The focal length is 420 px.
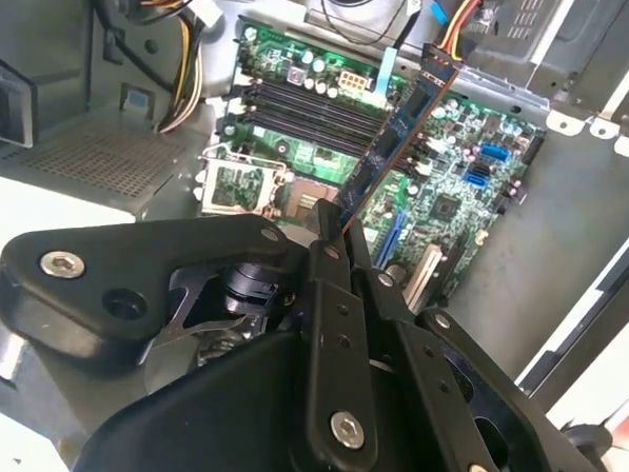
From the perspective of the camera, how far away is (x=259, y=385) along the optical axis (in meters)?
0.072

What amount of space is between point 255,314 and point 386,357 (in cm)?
3.5

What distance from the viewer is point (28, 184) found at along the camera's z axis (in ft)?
0.676

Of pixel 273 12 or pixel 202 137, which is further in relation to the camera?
pixel 202 137

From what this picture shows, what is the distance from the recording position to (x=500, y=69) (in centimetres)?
21.5

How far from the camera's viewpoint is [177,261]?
0.086m

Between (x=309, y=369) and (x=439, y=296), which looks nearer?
(x=309, y=369)

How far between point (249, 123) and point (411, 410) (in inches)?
11.08

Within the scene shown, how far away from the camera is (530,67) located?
0.610 ft

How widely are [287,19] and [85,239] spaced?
0.888ft

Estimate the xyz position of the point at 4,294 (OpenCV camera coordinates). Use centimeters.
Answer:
(-4.9, 0.9, 6.5)

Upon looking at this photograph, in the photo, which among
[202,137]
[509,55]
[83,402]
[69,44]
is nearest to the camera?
[83,402]

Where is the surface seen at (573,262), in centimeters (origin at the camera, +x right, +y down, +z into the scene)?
(16.6, 1.7, 26.2)

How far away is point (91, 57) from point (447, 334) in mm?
337

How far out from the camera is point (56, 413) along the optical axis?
6.3cm

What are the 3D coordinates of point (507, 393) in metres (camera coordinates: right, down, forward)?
(0.044, 0.036, 0.094)

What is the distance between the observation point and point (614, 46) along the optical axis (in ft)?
0.928

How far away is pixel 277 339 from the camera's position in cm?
8.4

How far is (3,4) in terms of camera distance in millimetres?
203

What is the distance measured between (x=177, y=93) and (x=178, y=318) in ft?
0.876

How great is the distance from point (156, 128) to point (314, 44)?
0.439 ft

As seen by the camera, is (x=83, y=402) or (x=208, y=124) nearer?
(x=83, y=402)

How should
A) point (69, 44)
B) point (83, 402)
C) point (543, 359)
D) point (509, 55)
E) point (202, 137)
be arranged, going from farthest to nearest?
point (202, 137) > point (69, 44) > point (543, 359) > point (509, 55) > point (83, 402)
